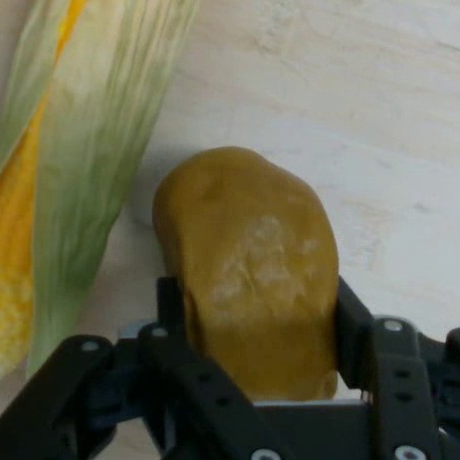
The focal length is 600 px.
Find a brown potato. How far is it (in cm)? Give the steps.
Pixel: (257, 269)
Edges: (184, 300), (337, 253)
Apparent size = sqrt((337 - 184)^2 + (300 - 253)^2) = 160 px
Physical size ≈ 4.6 cm
Distance = focal length * physical size / apparent size = 600 * 4.6 / 160 = 17.2 cm
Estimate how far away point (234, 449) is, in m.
0.094
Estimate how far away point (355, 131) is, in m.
0.235
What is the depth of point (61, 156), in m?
0.184
